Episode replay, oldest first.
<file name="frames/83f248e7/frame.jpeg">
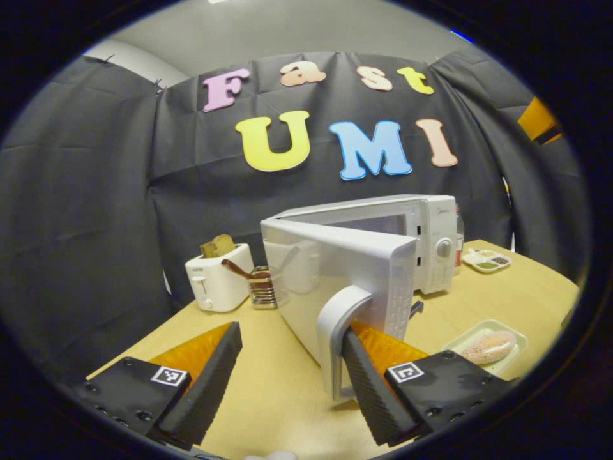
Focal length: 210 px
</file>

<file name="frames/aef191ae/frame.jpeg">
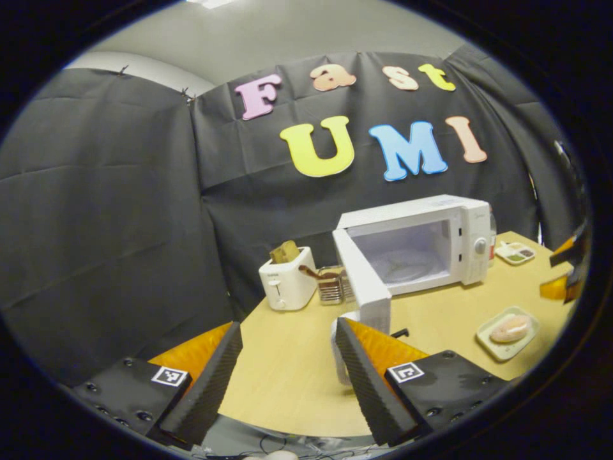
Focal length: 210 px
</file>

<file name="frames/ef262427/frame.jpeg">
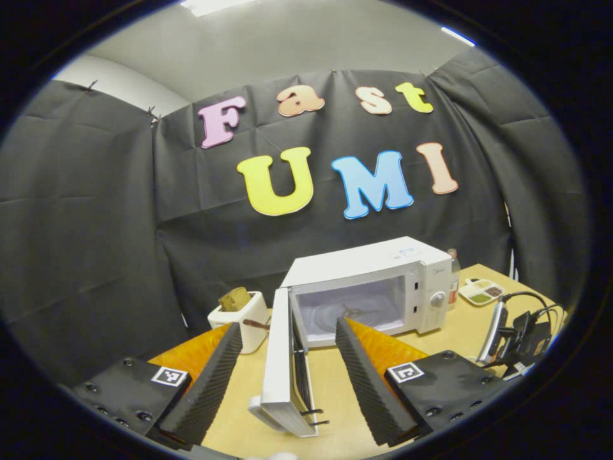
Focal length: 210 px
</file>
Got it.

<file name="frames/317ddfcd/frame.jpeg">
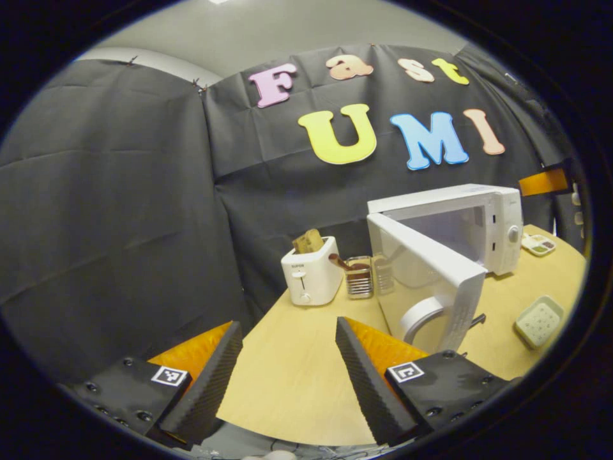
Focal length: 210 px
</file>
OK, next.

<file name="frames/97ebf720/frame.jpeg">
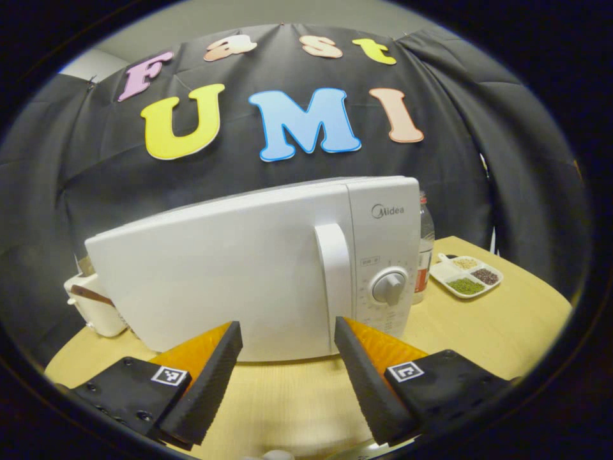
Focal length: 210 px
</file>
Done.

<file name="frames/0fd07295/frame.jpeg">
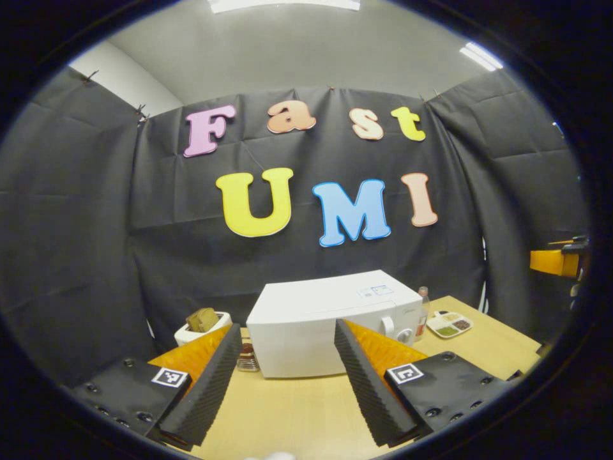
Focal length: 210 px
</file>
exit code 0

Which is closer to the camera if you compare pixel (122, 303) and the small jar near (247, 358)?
The small jar near (247, 358).
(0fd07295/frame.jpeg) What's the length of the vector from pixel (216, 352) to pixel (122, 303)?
Approximately 942 mm.
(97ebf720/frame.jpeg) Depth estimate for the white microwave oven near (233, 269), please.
Approximately 186 mm.
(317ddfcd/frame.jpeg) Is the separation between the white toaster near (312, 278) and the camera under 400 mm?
Nope.
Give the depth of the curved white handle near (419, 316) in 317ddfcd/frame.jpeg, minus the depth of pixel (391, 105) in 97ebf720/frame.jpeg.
-539 mm.
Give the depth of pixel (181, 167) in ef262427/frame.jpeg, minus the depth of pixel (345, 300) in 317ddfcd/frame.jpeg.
319 mm.
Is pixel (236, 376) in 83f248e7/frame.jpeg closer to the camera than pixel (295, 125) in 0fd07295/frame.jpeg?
Yep.
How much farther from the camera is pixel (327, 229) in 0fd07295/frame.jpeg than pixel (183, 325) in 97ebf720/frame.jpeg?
754 mm.
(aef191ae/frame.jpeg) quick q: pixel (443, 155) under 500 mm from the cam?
Nope.
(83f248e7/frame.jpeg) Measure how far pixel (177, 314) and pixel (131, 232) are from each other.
Approximately 486 mm.
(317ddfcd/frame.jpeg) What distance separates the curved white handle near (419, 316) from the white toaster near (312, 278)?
Approximately 417 mm.
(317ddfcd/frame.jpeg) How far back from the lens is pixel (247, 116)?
Approximately 919 mm.
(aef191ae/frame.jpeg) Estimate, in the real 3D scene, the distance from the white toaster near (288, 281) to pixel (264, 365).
Approximately 295 mm.
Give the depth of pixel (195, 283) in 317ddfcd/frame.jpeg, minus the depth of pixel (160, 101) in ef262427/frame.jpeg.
-646 mm.
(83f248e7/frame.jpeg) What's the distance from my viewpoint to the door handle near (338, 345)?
Approximately 116 mm.
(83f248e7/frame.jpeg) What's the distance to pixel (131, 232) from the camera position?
Approximately 644 mm.
